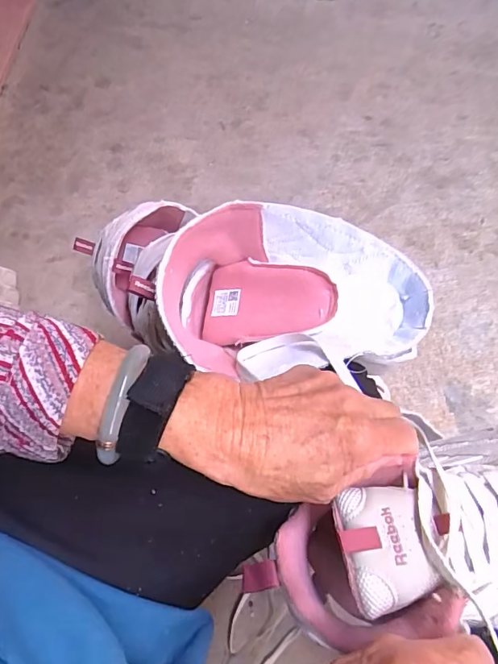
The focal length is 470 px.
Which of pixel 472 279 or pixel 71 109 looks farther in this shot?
pixel 71 109

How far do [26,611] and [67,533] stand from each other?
0.047 metres

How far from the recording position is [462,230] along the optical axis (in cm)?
90.2

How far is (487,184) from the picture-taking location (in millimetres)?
953

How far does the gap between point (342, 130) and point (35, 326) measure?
3.234 ft

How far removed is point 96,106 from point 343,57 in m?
0.611

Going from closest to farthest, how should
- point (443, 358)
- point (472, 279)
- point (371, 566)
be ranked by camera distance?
point (371, 566), point (443, 358), point (472, 279)

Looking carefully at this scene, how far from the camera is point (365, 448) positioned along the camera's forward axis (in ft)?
0.800

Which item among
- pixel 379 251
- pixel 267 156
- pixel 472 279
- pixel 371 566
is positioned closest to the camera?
pixel 371 566

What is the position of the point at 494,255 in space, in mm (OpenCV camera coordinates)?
(456, -142, 874)

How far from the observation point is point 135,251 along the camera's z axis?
58.4 centimetres

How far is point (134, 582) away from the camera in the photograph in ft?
0.996

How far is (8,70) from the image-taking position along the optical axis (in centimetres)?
120.2

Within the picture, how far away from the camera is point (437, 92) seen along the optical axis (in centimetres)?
111.4

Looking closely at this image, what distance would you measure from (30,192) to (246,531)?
92.9 centimetres

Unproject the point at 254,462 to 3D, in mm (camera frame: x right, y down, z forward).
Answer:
(3, 68, 244)

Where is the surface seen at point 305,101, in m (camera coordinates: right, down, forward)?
(0.134, -0.544, 1.108)

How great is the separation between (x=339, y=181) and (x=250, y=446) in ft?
2.791

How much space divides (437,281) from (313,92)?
59.1 cm

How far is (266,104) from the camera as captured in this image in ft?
3.615

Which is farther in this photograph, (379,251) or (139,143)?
(139,143)

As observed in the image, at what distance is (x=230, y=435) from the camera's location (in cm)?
24.5
